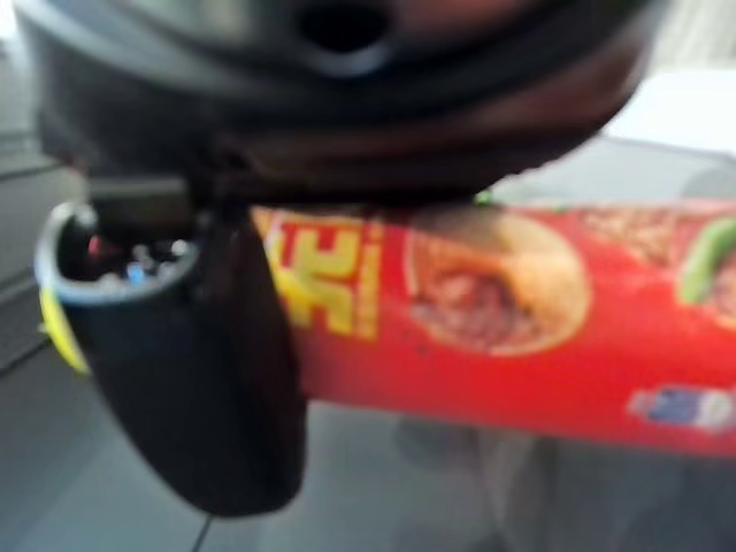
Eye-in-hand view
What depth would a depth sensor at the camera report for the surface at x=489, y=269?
7.6 cm
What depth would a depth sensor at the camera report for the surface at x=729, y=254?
7.2 cm
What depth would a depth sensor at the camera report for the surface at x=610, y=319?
7.3 cm
